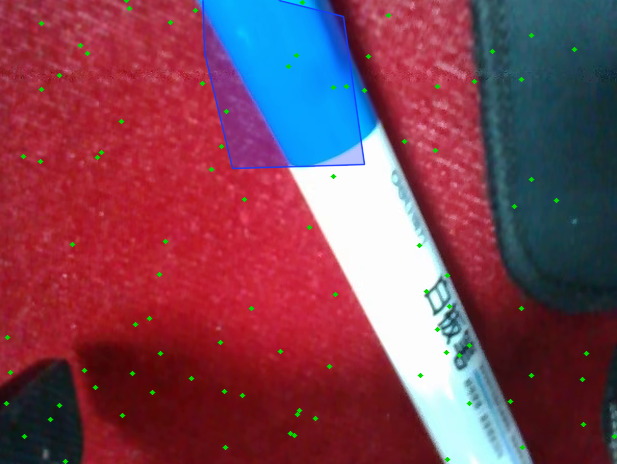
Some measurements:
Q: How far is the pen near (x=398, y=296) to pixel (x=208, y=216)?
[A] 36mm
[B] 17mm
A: A
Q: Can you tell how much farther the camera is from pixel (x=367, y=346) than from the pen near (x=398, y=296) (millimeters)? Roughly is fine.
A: 23mm
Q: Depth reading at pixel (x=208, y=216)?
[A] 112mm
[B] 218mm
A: A
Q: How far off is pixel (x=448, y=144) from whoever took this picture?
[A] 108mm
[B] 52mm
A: A
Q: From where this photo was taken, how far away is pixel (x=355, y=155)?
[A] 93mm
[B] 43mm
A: A
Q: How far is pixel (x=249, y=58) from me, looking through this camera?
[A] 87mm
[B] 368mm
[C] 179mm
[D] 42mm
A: A
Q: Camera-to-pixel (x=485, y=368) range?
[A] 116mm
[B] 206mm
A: A
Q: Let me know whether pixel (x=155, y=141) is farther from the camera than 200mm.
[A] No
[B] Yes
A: A
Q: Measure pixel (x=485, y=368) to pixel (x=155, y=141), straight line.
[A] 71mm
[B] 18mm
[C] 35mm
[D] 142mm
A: A
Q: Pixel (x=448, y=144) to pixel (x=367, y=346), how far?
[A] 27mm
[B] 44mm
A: B
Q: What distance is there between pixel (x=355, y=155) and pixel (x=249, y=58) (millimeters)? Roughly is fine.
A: 20mm
